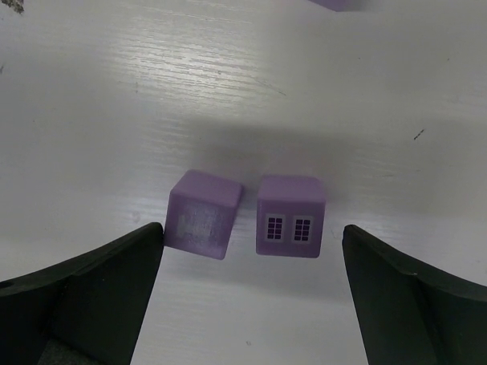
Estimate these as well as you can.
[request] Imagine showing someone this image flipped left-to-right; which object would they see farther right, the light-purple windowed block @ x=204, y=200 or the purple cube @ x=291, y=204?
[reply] the light-purple windowed block
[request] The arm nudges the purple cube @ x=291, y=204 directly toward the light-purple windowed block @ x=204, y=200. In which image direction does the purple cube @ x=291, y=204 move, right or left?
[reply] left
